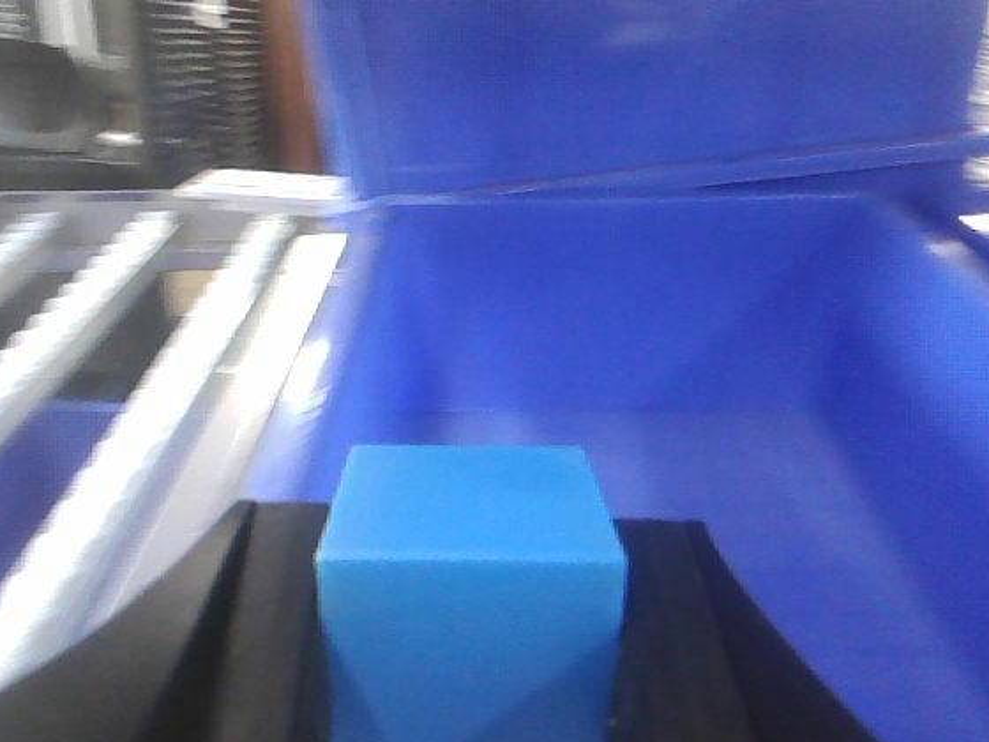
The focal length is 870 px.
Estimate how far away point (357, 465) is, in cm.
11.7
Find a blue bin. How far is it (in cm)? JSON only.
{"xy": [786, 371], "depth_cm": 62.9}
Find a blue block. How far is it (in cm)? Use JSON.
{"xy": [472, 564], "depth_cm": 9.7}
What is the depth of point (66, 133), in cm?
118.6
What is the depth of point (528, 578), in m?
0.098
